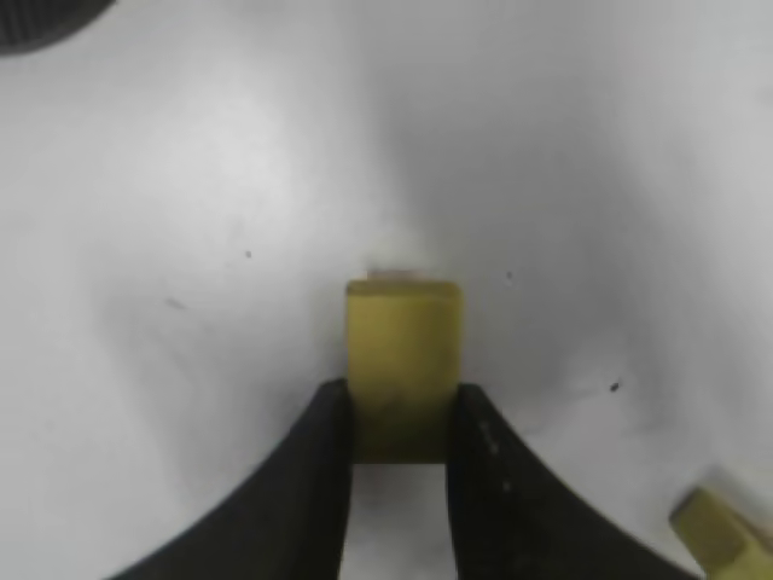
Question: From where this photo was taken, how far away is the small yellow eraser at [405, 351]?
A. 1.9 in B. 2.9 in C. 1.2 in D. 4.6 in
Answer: D. 4.6 in

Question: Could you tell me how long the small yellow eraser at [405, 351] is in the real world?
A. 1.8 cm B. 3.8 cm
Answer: B. 3.8 cm

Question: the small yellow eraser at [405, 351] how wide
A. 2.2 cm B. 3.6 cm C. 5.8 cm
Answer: A. 2.2 cm

